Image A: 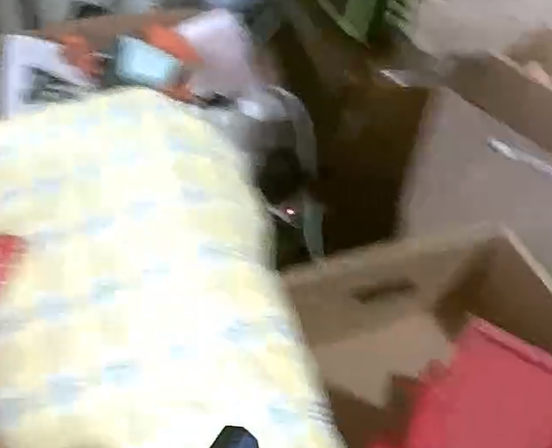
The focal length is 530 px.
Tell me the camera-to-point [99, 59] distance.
0.683m.
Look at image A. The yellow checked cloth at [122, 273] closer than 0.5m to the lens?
Yes.
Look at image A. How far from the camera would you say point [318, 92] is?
0.536m.
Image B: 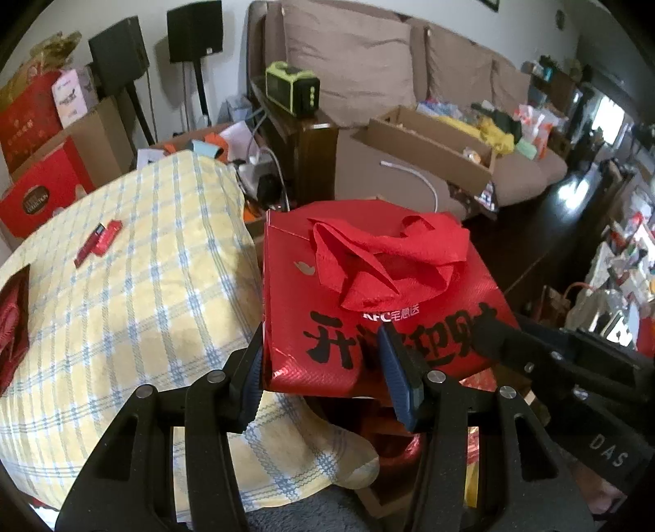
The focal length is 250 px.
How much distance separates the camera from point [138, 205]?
0.234m.
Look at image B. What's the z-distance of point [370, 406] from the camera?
0.229m.
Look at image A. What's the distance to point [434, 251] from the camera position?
0.445m.
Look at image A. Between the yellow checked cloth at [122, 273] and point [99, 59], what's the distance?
0.515m.
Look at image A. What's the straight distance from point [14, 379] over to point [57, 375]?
0.023m.
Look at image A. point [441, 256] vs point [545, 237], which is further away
Point [545, 237].
